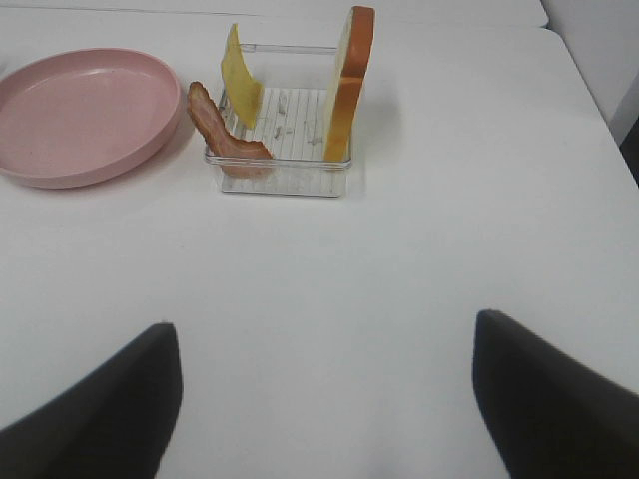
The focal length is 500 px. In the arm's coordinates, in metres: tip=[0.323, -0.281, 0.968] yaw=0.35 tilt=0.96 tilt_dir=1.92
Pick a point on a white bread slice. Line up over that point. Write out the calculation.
White bread slice: pixel (355, 42)
Where the gripper would land: below the image
Offset right in the image ≈ 0.037 m
Offset up in the image ≈ 0.308 m
Image right, in the arm's axes = (cos(yaw), sin(yaw)) = (cos(0.35), sin(0.35)) = (0.939, 0.343)
Image up, in the arm's axes = (-sin(yaw), cos(yaw)) = (-0.343, 0.939)
Move = offset right × image right + offset up × image up = 0.037 × (0.939, 0.343) + 0.308 × (-0.343, 0.939) = (-0.071, 0.302) m
Target = tip + move = (0.323, -0.281) + (-0.071, 0.302) = (0.252, 0.021) m
Distance to move = √((-0.071)² + 0.302²) = 0.310 m
Lined up already (within 0.02 m)? 0.310 ≥ 0.02, so no
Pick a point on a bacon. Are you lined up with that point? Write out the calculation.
Bacon: pixel (205, 115)
Where the gripper would land: below the image
Offset right in the image ≈ -0.091 m
Offset up in the image ≈ 0.281 m
Image right, in the arm's axes = (cos(yaw), sin(yaw)) = (cos(0.35), sin(0.35)) = (0.939, 0.343)
Image up, in the arm's axes = (-sin(yaw), cos(yaw)) = (-0.343, 0.939)
Move = offset right × image right + offset up × image up = -0.091 × (0.939, 0.343) + 0.281 × (-0.343, 0.939) = (-0.182, 0.233) m
Target = tip + move = (0.323, -0.281) + (-0.182, 0.233) = (0.141, -0.048) m
Distance to move = √((-0.182)² + 0.233²) = 0.296 m
Lined up (within 0.02 m)? 0.296 ≥ 0.02, so no
